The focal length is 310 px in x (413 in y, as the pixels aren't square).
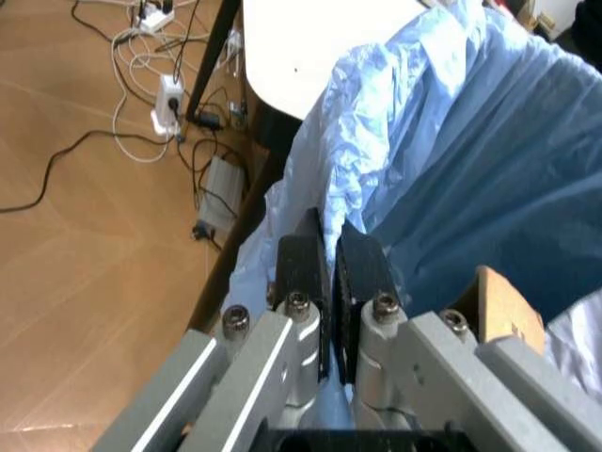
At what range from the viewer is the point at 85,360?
0.735m

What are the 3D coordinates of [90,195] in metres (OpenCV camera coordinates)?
(-0.639, -0.074, 0.918)

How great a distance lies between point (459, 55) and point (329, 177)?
101 millimetres

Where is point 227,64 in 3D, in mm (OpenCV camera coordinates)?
(-366, -612, 1515)

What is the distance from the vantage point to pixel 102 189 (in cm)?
94.4

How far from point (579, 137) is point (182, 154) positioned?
1.168 meters

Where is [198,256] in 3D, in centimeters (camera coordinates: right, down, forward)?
(-33.9, 7.1, 100.5)

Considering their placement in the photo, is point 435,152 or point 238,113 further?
point 238,113

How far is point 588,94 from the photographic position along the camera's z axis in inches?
6.91

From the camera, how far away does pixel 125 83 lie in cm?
117.5

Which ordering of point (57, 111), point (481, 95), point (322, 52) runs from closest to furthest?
point (481, 95) < point (322, 52) < point (57, 111)

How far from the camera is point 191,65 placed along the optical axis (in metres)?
1.415

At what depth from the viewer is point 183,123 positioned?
118.2cm

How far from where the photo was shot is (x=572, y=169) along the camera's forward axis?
0.607 feet

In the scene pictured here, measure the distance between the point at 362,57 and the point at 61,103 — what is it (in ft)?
4.008

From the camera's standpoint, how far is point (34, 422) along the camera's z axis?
64.8cm

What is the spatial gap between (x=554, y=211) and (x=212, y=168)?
1.081 m

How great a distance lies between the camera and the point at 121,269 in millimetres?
868

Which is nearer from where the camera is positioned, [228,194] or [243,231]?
[243,231]

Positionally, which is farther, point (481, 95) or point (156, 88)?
point (156, 88)

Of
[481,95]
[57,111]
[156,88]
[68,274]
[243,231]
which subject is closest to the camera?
[481,95]

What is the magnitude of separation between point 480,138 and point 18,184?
3.618ft

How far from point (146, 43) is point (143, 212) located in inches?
27.11
